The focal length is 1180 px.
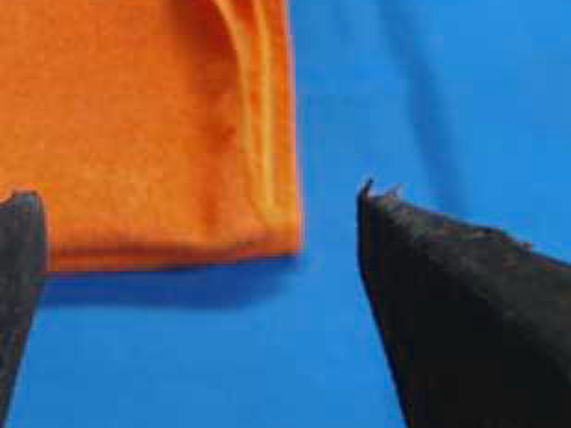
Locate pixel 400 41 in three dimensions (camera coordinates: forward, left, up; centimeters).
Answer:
(48.4, -4.6, 7.0)

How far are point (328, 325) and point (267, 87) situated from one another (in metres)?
0.103

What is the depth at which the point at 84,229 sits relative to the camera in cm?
41.4

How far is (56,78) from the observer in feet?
1.502

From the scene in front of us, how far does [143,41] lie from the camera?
47.2 cm

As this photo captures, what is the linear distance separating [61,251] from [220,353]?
68 mm

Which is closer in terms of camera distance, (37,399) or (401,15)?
(37,399)

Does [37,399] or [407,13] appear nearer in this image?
[37,399]

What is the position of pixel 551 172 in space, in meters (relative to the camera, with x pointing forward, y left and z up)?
(0.445, -0.097, 0.015)

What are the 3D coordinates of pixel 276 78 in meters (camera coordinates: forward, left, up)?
(0.463, 0.004, 0.053)

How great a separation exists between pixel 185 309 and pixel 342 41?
14.2 centimetres

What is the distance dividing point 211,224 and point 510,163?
0.382 feet

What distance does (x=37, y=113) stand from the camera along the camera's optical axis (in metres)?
0.446

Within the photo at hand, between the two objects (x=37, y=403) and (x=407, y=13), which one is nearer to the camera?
(x=37, y=403)

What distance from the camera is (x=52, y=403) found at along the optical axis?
38.3 cm

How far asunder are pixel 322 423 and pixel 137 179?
112mm

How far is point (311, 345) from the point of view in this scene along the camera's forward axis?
39.9 centimetres

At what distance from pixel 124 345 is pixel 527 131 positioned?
17.4 cm

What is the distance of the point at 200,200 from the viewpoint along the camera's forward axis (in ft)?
1.377

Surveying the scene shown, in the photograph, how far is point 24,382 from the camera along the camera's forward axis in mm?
387

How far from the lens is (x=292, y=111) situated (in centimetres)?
45.7
